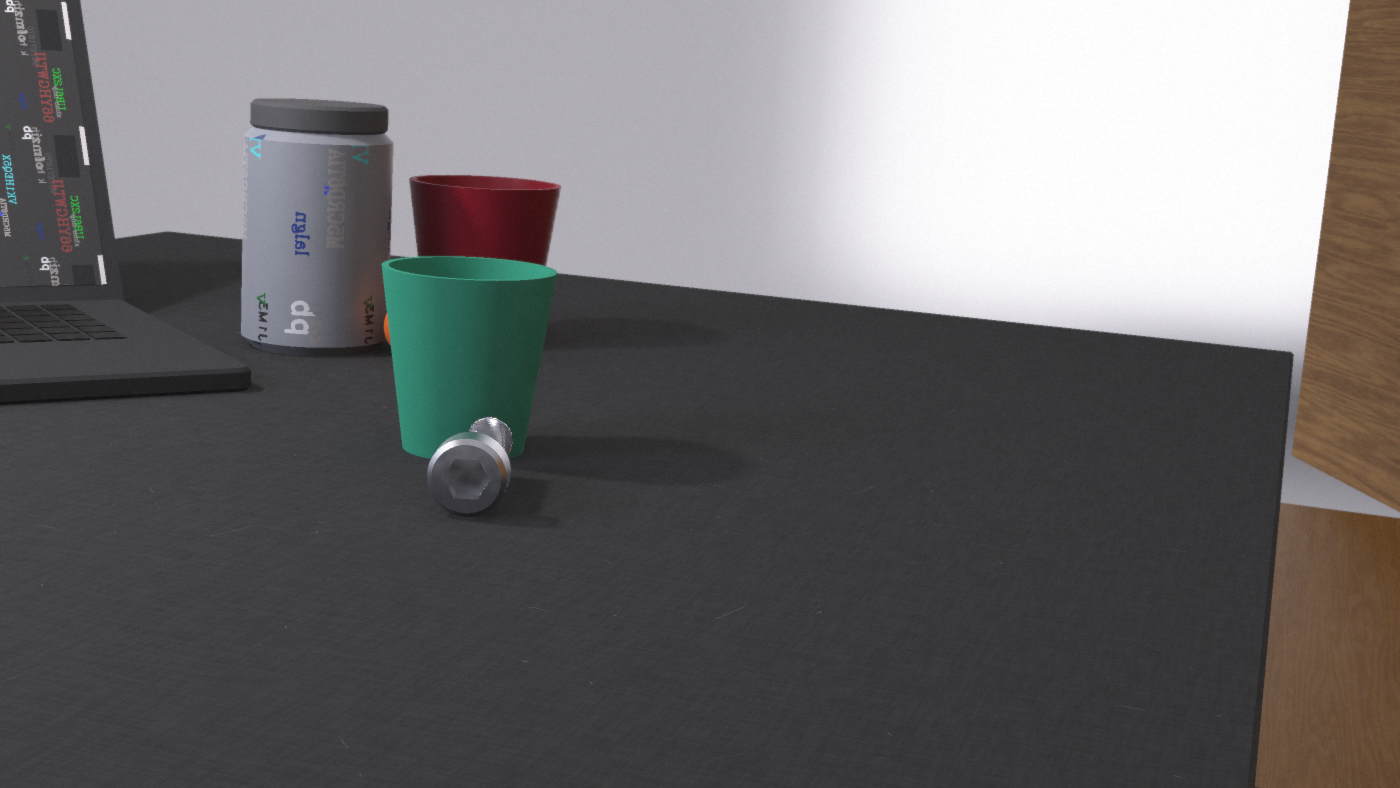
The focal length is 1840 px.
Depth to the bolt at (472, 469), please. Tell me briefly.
Estimated at 71.1 centimetres.

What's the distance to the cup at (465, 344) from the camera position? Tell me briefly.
77.9 centimetres or so.

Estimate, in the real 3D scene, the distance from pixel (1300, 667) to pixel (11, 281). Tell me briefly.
Roughly 301.8 centimetres in a straight line.

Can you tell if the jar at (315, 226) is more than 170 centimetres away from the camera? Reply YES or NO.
NO

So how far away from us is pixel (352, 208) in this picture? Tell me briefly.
100.3 centimetres.

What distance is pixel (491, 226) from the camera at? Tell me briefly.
Estimated at 105.0 centimetres.

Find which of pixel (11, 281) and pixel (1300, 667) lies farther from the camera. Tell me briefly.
Pixel (1300, 667), I'd say.

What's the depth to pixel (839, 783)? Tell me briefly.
About 47.8 centimetres from the camera.

